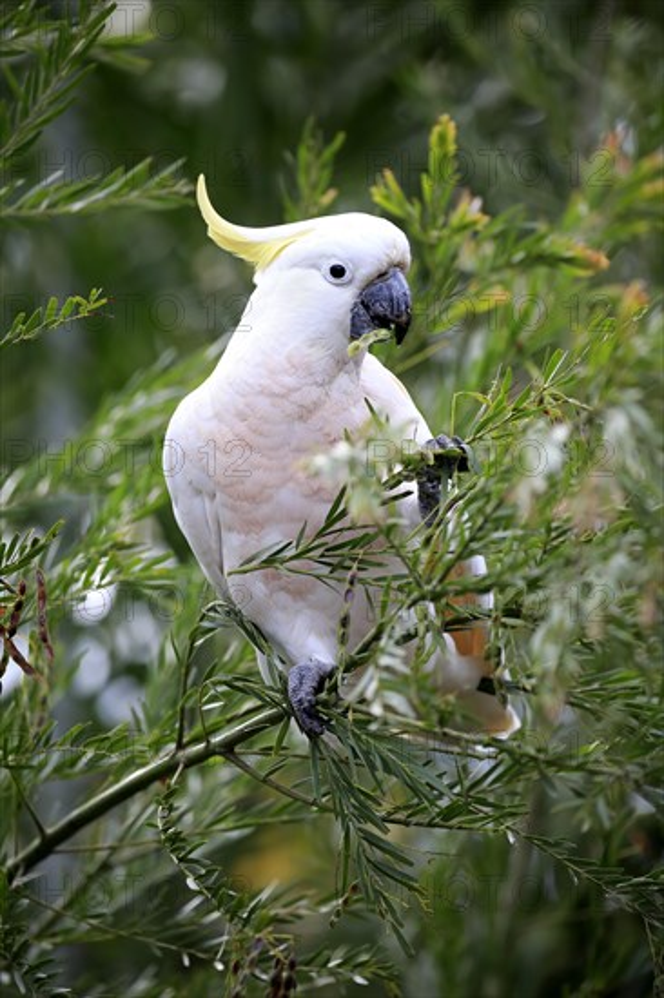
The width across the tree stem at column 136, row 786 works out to 1.0cm.
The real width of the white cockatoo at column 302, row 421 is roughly 16.2cm.
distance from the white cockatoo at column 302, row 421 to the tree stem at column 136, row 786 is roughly 22.9cm
